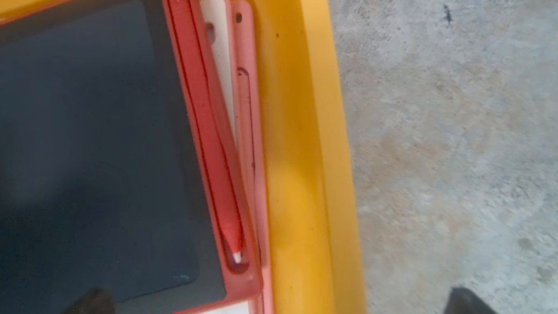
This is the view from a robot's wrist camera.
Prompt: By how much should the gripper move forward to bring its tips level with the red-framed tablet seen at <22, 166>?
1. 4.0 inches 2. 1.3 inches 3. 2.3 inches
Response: 3. 2.3 inches

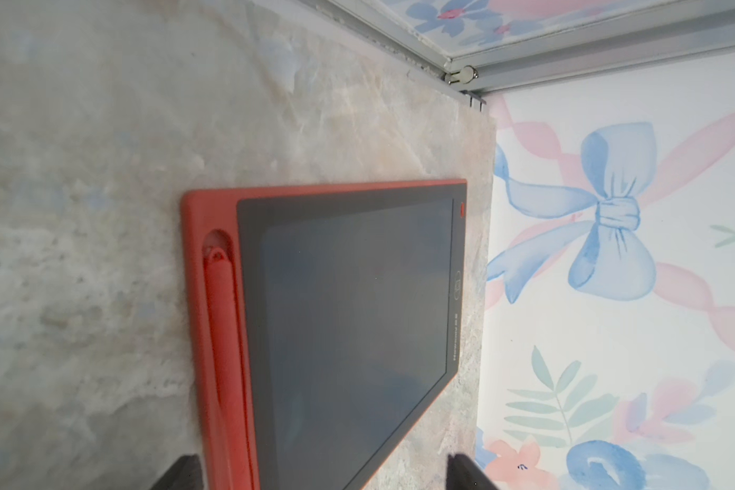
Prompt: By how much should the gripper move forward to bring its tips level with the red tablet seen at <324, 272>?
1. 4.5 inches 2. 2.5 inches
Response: 2. 2.5 inches

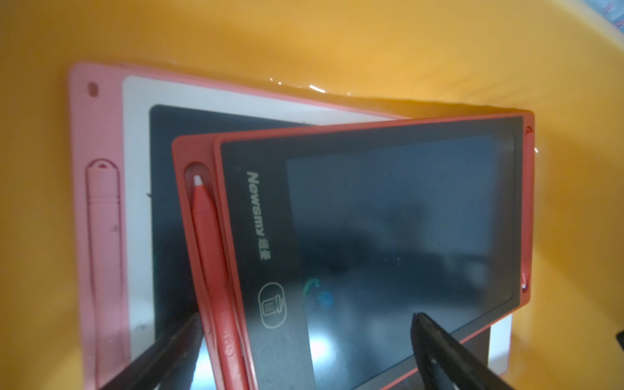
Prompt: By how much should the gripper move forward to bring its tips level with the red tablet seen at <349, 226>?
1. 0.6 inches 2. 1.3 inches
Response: 2. 1.3 inches

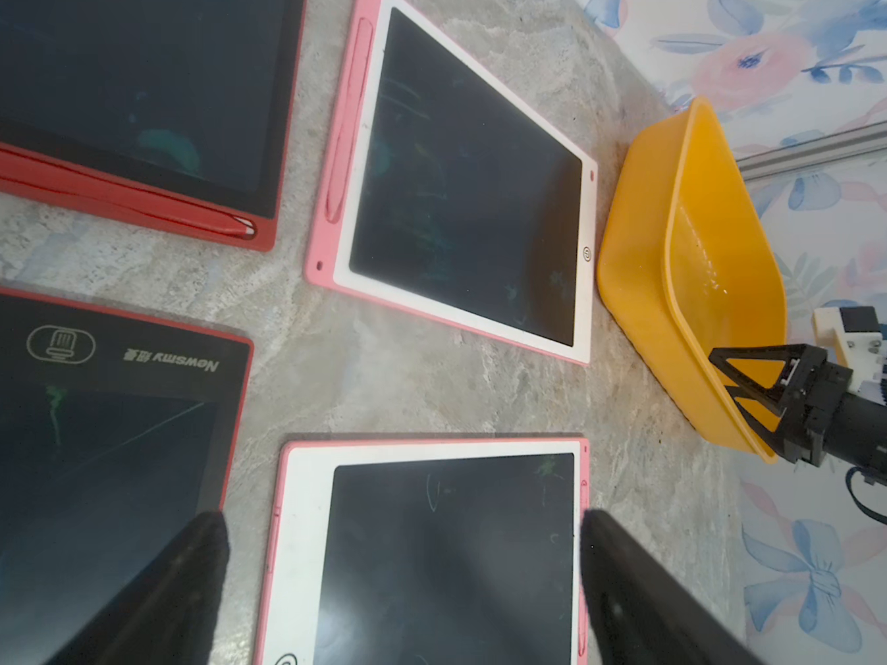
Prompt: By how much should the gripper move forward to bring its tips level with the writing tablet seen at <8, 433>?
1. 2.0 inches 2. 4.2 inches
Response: 1. 2.0 inches

